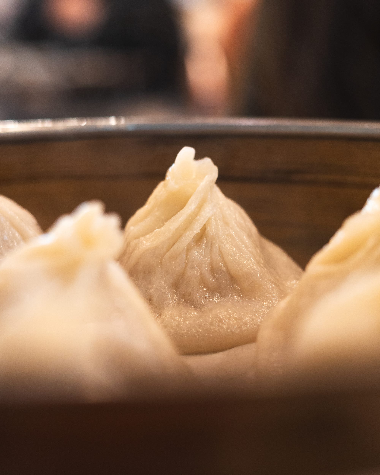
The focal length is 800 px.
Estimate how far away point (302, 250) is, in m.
0.21
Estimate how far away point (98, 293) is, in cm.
13.6
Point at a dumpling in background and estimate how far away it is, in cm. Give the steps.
Pixel: (203, 260)
Edges: (166, 174), (243, 343)
Size in the image = √((243 − 166)² + (343 − 174)²) = 186 px
Physical size ≈ 4.3 cm
Depth = focal length × physical size / size in the image = 800 × 4.3 / 186 = 18.5 cm
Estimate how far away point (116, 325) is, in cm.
13.6
